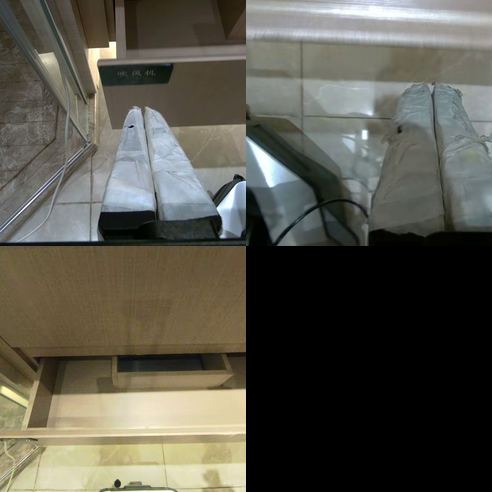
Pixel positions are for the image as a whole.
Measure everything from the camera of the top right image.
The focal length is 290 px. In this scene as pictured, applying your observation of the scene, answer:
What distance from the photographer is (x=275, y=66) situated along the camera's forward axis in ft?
2.04

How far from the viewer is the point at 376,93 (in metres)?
0.63

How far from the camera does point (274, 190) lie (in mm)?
481

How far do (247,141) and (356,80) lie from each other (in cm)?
25.6

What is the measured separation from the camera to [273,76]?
0.63 meters

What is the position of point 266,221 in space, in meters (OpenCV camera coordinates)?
(-0.164, 0.159, 0.497)

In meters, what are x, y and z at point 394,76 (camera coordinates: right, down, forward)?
(0.056, -0.101, 0.617)

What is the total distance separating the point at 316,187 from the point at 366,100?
226mm

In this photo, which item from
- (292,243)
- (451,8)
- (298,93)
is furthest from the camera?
(298,93)

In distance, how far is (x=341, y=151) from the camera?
2.290 feet

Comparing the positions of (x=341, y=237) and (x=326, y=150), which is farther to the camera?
(x=326, y=150)

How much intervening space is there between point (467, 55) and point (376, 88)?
0.694 feet

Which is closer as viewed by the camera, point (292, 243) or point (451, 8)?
point (451, 8)

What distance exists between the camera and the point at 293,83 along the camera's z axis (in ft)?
2.08

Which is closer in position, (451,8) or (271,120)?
(451,8)

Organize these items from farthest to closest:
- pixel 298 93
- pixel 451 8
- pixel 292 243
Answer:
pixel 298 93 → pixel 292 243 → pixel 451 8

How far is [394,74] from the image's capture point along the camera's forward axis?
616mm

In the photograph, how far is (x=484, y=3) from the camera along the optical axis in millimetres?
363

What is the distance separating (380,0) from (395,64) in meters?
0.25

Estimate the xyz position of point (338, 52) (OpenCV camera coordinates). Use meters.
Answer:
(-0.062, -0.148, 0.611)

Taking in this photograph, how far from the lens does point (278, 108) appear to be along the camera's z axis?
0.66 m

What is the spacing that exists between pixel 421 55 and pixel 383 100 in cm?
12.8

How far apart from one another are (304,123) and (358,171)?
0.17 meters
